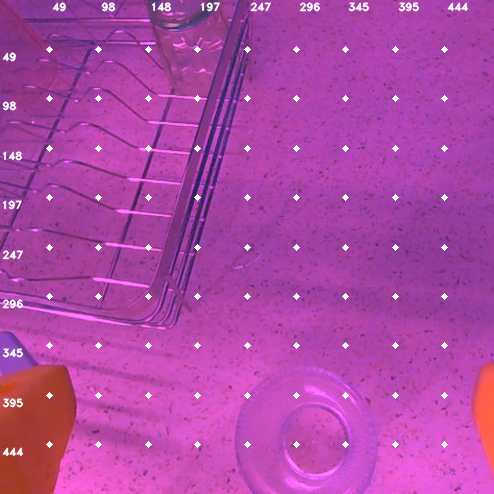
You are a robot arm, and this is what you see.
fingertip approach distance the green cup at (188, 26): 31.6 cm
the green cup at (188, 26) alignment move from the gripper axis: left by 6.3 cm / up by 4.8 cm
